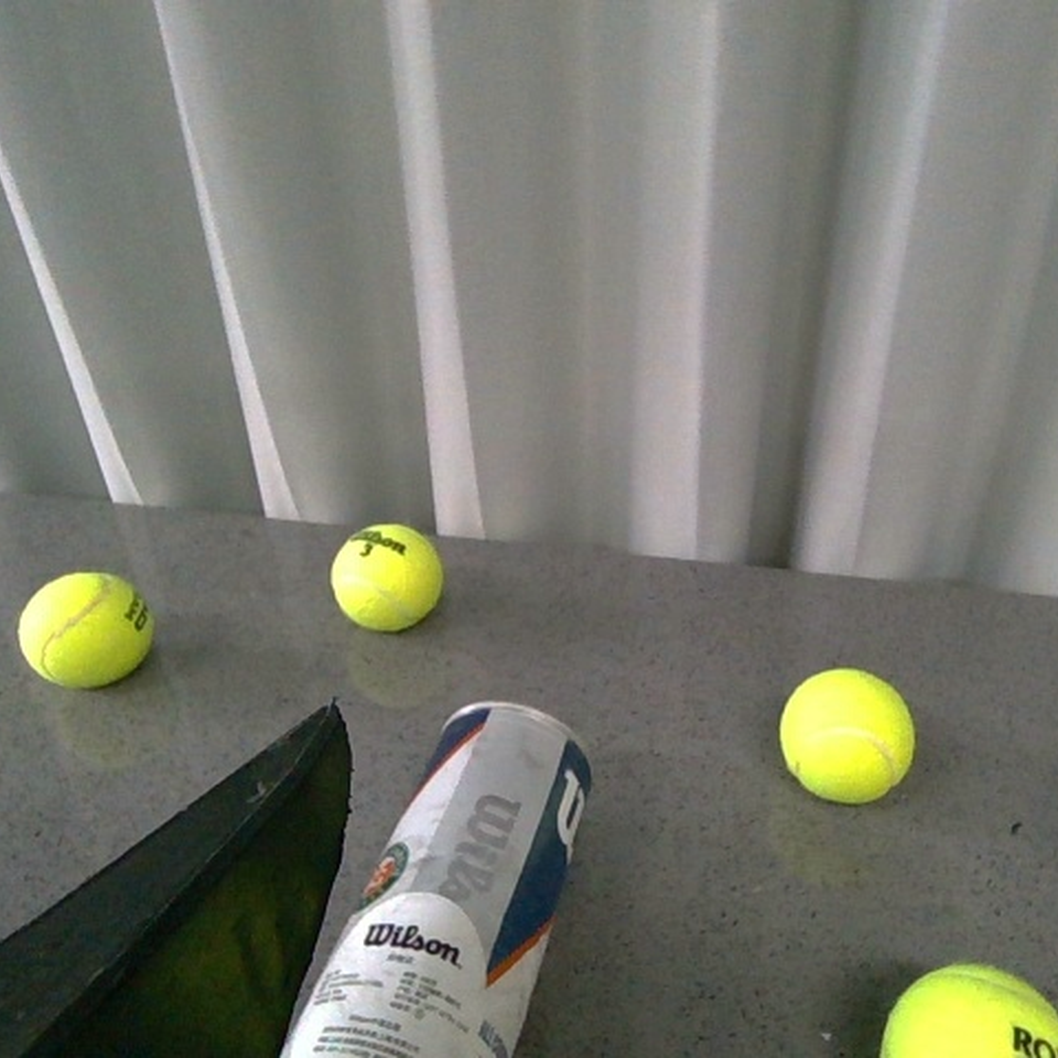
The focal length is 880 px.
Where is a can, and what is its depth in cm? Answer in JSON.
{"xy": [430, 975], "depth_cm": 28.7}
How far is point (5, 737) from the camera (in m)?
0.489
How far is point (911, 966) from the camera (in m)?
0.383
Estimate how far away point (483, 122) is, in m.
0.524
